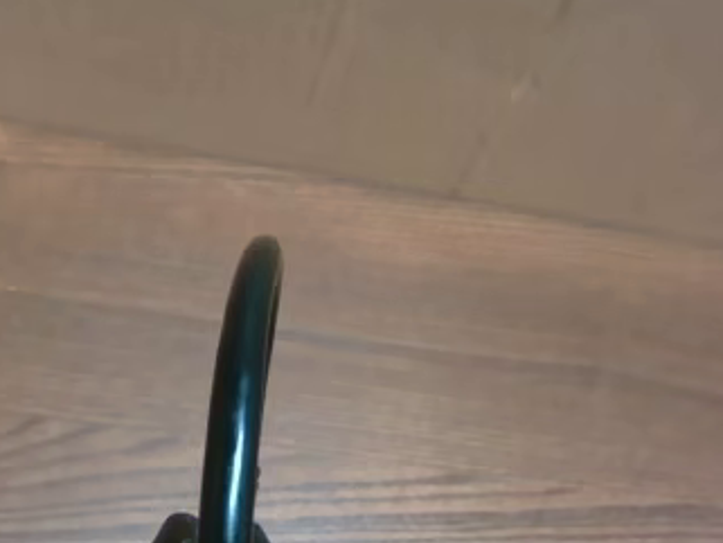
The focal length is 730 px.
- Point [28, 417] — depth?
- 40.2 centimeters
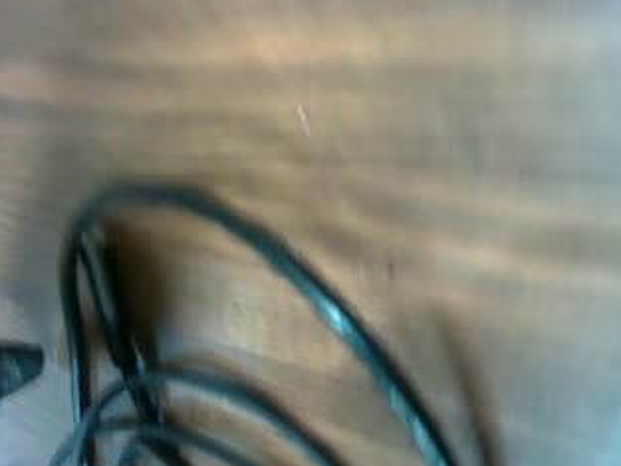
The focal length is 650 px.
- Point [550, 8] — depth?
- 8.6 centimeters
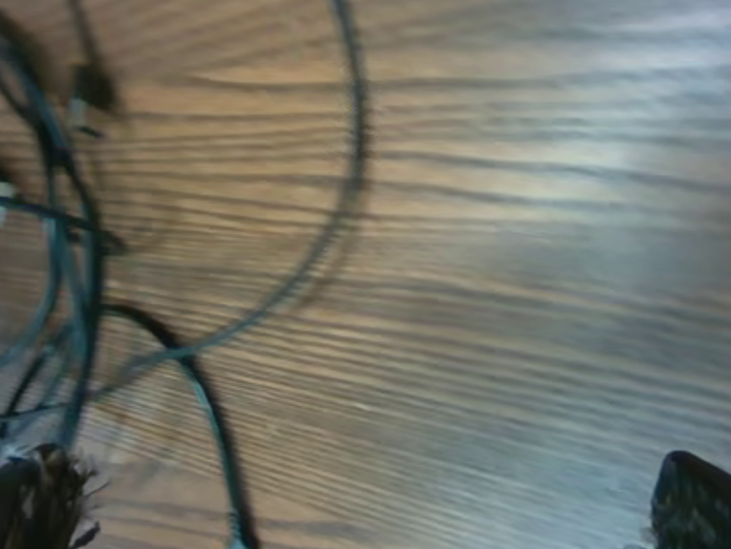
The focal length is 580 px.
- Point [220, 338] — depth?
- 22.8 centimeters
